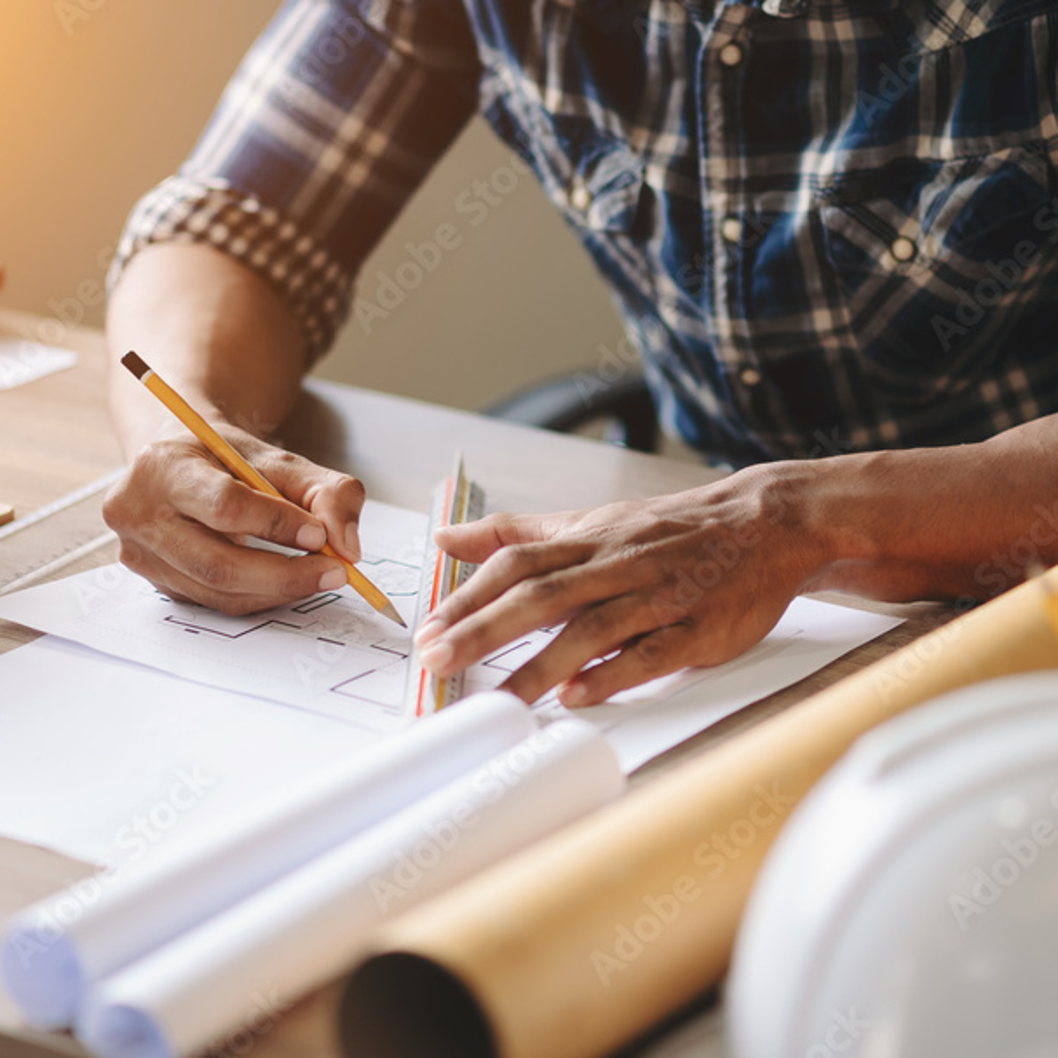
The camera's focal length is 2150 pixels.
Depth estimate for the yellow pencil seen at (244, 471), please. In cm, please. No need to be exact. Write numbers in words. one hundred four centimetres
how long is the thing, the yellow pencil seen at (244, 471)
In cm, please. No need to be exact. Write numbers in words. nineteen centimetres
